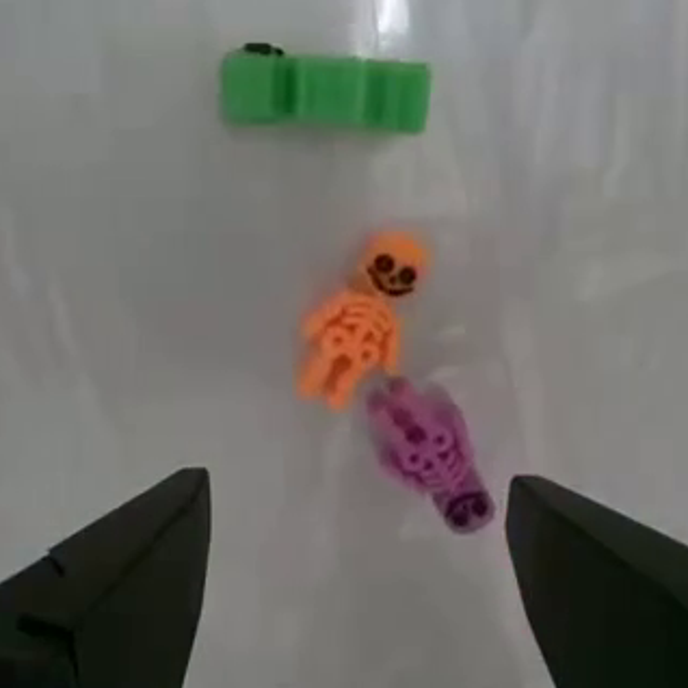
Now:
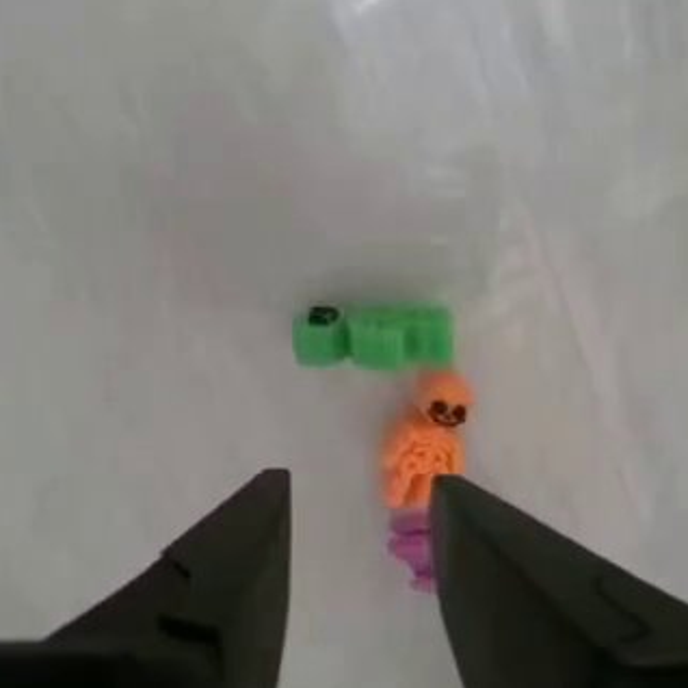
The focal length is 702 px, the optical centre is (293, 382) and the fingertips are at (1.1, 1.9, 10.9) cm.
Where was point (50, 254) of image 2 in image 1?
out of view
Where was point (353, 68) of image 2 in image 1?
out of view
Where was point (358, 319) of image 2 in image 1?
[308, 57]
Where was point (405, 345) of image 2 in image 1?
[368, 96]
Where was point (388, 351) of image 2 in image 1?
[345, 100]
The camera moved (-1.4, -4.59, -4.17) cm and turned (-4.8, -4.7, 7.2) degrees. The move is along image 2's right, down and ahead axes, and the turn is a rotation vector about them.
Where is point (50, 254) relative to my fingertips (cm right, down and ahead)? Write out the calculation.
Match in image 1: out of view, so can't triangulate
Depth ≈ 15.0 cm
Right of the camera = (x - centre x) × depth / focal length = (50 - 293) × 15.0 / 702 = -5.2 cm
Down from the camera = (y - centre y) × depth / focal length = (254 - 382) × 15.0 / 702 = -2.7 cm
Offset = (right, down, depth) - fingertips = (-5.2, -2.7, 15.0) - (1.1, 1.9, 10.9) = (-6.3, -4.6, 4.1) cm
If I closed now, would that point be between the fingertips? no
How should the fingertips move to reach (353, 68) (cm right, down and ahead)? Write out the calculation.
Match in image 1: out of view, so can't triangulate
Depth ≈ 14.1 cm
Right of the camera = (x - centre x) × depth / focal length = (353 - 293) × 14.1 / 702 = 1.2 cm
Down from the camera = (y - centre y) × depth / focal length = (68 - 382) × 14.1 / 702 = -6.3 cm
Offset = (right, down, depth) - fingertips = (1.2, -6.3, 14.1) - (1.1, 1.9, 10.9) = (0.1, -8.2, 3.2) cm
If I closed now, would that point be between the fingertips? no
